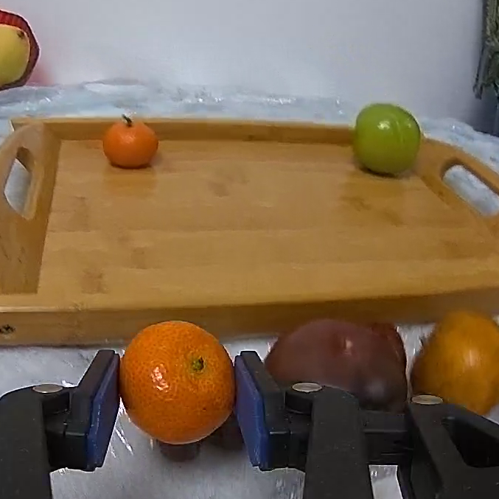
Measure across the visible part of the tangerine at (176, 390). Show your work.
Actual span ≈ 3.4 cm
Endpoints: (176, 320), (176, 444)
Span in pixels = 444 − 320 = 124 px
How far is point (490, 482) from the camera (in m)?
0.063
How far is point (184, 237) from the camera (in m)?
0.333
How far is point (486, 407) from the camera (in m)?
0.210
